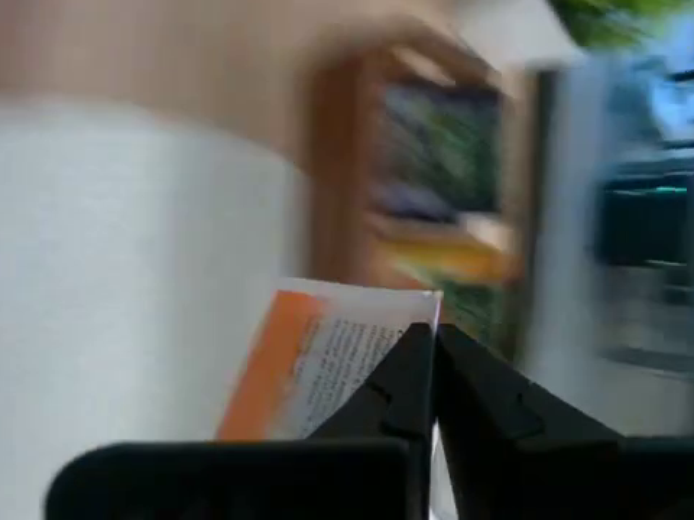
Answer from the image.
The surface at <649, 98> — depth?
Options: 2.952 metres | 1.420 metres
2.952 metres
When you look at this picture and think about how far things are from the camera, which would you say is nearer, the surface at <571, 363> or the surface at <561, 48>?
Options: the surface at <561, 48> | the surface at <571, 363>
the surface at <561, 48>
The surface at <483, 120> — depth?
Options: 0.056 metres | 0.089 metres | 0.141 metres | 0.224 metres
0.224 metres
Let me know the depth of the surface at <402, 282>.
Options: 0.217 metres | 0.025 metres | 0.052 metres | 0.106 metres
0.217 metres
For this photo, is the surface at <109, 62> or the surface at <606, 374> closer to the camera?
Options: the surface at <606, 374> | the surface at <109, 62>
the surface at <109, 62>
Between the surface at <483, 120> and the surface at <606, 374>, how far is it?
Options: 3.124 metres | 1.737 metres
3.124 metres
